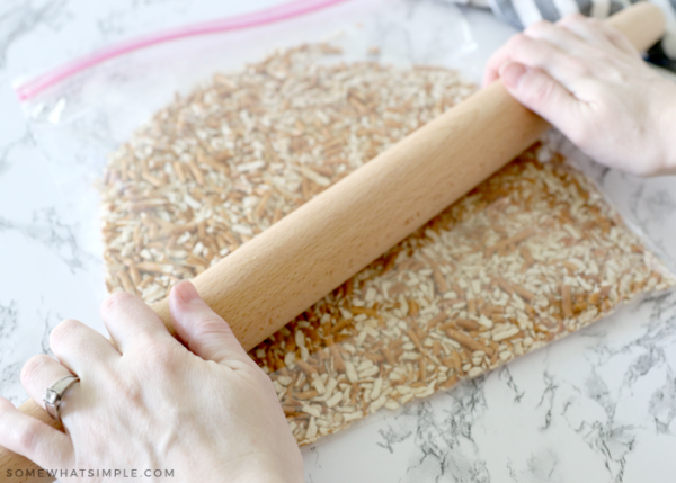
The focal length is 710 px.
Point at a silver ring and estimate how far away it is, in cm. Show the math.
Location: (58, 395)
Edge pixels: (49, 412), (68, 376)
Span in pixels = √((68 - 49)² + (412 - 376)²) = 41 px
Actual span ≈ 1.7 cm
Distance = focal length × actual span / span in pixels = 710 × 1.7 / 41 = 29.4 cm
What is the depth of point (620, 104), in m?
0.417
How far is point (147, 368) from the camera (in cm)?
30.3
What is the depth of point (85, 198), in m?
0.432
